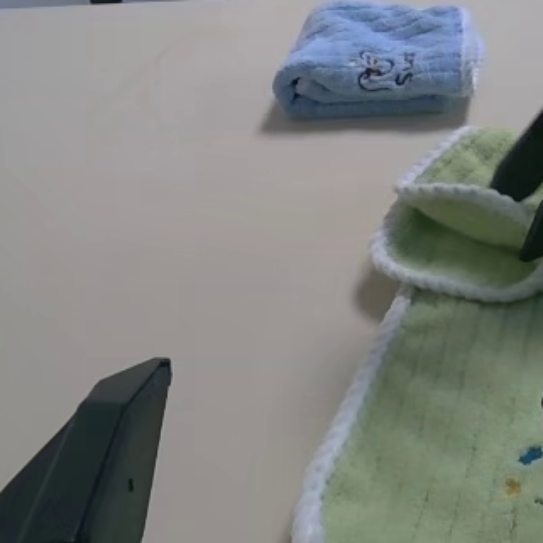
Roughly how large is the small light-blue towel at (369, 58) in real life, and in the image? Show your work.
Actual span ≈ 13.5 cm
Endpoints: (288, 58), (481, 58)
Span in the image = 481 − 288 = 193 px
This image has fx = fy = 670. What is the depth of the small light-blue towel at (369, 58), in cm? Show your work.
Distance from the camera = focal length × actual span / span in the image = 670 × 13.5 / 193 = 46.9 cm
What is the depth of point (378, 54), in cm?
46.4
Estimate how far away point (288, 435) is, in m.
0.309
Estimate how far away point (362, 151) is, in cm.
45.6
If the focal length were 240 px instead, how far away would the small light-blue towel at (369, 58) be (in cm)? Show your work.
Distance from the camera = focal length × actual span / span in the image = 240 × 13.5 / 193 = 16.8 cm
